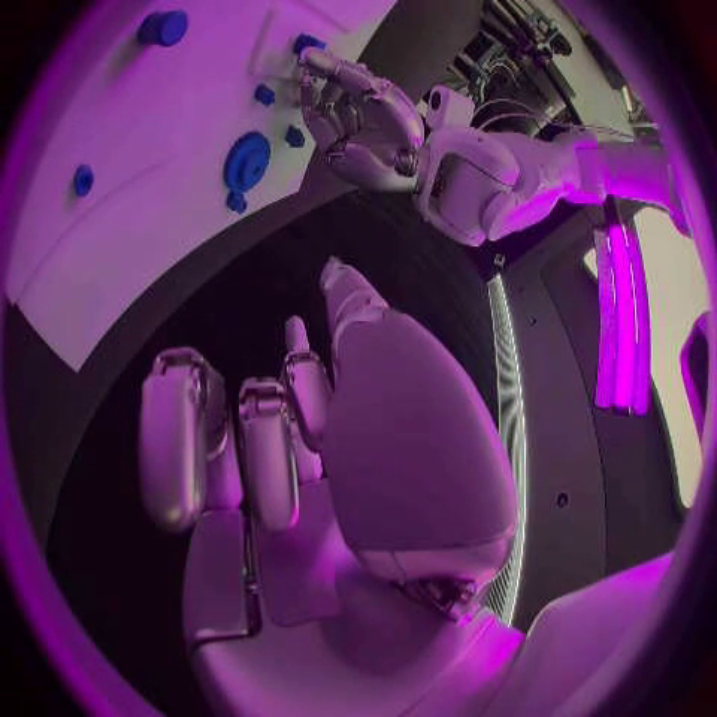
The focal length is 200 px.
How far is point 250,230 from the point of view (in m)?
0.292

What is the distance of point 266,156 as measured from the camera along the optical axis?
0.172m

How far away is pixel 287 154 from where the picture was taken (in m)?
0.220

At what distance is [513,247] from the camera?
1.669 metres

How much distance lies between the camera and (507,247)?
170.0 cm

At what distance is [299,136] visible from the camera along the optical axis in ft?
0.621

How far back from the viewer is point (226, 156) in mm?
140

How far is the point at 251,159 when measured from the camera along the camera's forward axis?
6.21 inches

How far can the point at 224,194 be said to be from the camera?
0.581 ft
